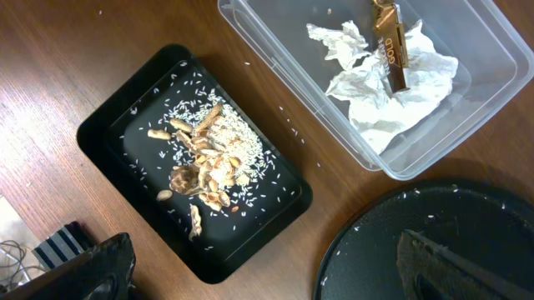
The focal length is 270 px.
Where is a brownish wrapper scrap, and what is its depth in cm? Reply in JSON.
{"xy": [388, 27], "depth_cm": 33.2}
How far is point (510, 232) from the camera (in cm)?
37.7
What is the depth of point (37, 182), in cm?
38.3
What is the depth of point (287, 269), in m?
0.385
